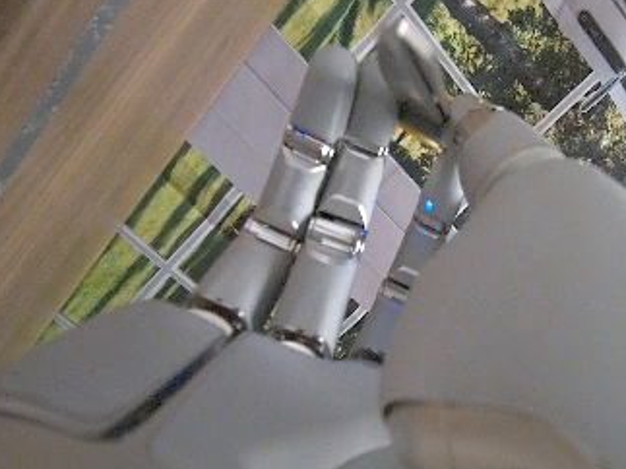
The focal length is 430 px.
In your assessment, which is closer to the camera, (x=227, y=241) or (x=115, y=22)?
(x=115, y=22)

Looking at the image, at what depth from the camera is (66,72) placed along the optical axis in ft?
0.90

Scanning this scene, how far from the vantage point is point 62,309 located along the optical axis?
61.5 centimetres

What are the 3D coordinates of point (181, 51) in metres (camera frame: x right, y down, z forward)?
(-0.090, -0.124, 0.367)

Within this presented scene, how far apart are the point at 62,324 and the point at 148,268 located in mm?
124

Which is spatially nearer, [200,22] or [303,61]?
[200,22]

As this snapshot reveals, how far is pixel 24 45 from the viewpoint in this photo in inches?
9.24

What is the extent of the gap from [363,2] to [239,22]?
0.15 m

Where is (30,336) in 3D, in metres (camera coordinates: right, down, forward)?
(-0.299, 0.108, 0.584)

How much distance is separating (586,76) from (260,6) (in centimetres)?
35.0

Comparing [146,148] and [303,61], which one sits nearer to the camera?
[146,148]

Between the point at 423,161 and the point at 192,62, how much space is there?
252 mm

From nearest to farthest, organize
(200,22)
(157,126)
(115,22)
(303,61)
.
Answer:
1. (115,22)
2. (200,22)
3. (157,126)
4. (303,61)

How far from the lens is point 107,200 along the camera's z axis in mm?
470

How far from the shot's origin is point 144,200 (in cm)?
57.3

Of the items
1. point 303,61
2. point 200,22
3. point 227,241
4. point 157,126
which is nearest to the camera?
point 200,22

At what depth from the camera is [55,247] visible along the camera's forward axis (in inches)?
17.65

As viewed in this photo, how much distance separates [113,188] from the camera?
459 millimetres

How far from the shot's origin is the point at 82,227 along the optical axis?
0.47 meters

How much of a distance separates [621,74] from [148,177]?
527mm

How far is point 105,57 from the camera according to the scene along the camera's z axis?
292 mm

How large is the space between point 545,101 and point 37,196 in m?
0.47

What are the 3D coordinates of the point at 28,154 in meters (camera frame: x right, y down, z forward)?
(-0.153, -0.041, 0.302)
